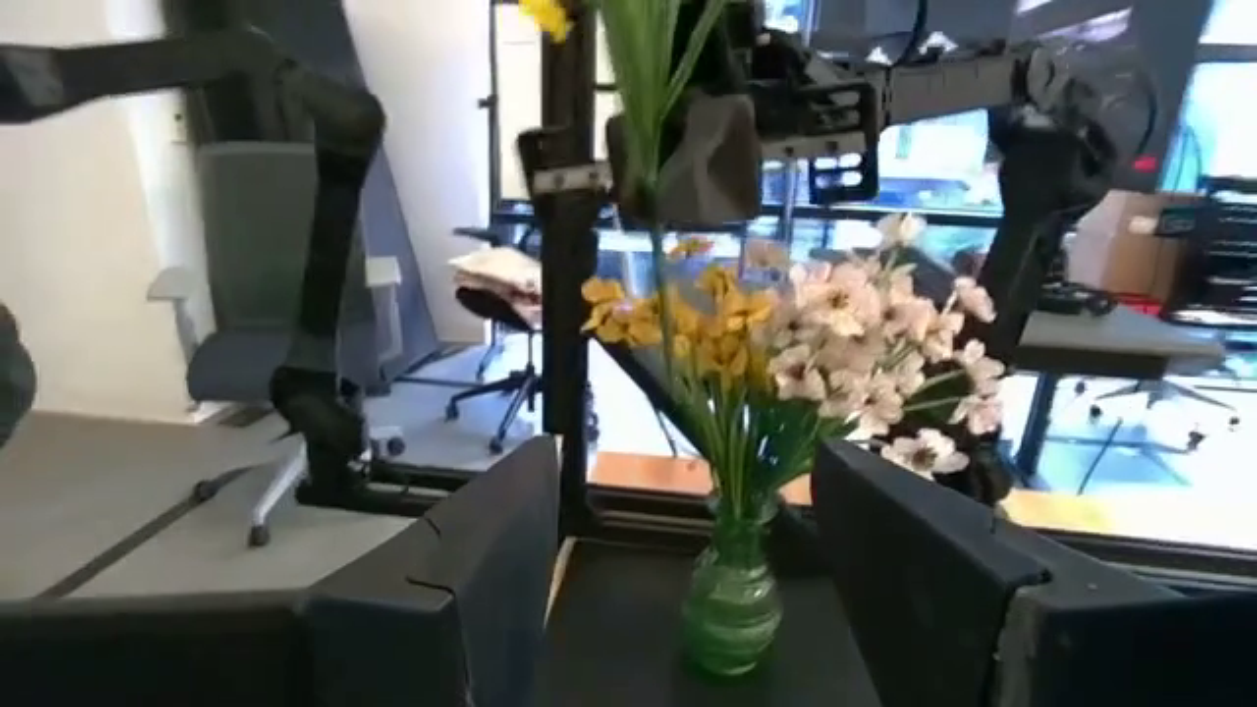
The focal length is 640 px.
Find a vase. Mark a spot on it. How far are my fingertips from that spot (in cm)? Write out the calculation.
Where the fingertips would meet: at (702, 461), depth ≈ 10.9 cm
Vase: at (731, 611), depth ≈ 44.0 cm
Forward = object depth − fingertip depth = 44.0 − 10.9 = 33.1 cm
Right of the fingertips ≈ 5.2 cm
Down from the fingertips ≈ 16.0 cm
Total distance = √(forward² + right² + down²) = √(33.1² + 5.2² + 16.0²) = 37.1 cm
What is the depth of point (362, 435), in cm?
65.1
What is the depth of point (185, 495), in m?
2.139
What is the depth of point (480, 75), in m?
2.959
